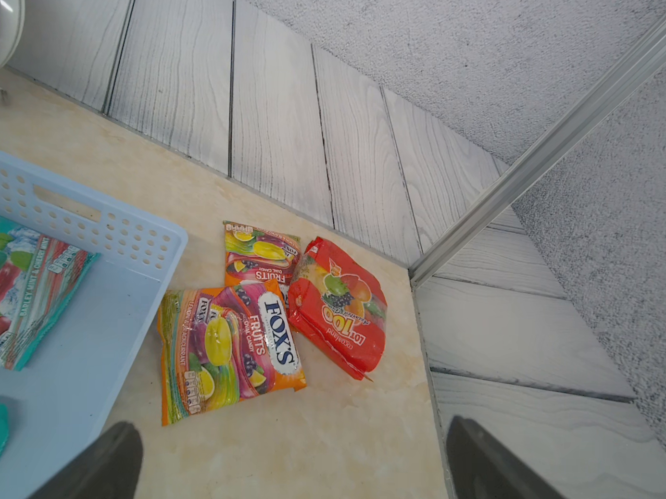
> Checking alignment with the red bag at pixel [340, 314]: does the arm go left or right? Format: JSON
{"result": "right"}
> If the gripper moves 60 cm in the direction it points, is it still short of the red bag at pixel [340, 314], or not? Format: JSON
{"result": false}
